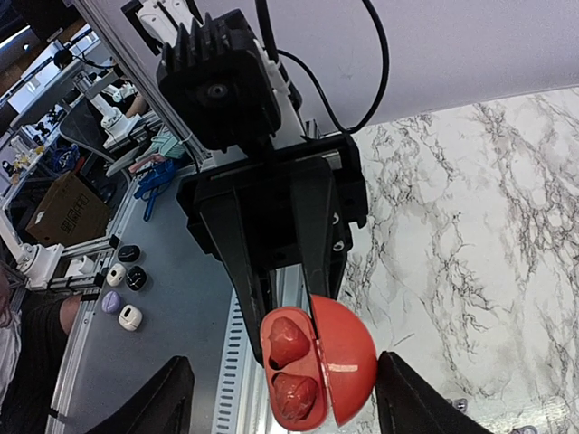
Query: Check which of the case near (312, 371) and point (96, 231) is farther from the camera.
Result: Point (96, 231)
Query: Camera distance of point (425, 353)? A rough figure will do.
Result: Approximately 31 cm
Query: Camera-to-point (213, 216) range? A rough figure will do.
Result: Approximately 14 cm
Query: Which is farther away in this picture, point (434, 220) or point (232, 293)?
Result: Point (232, 293)
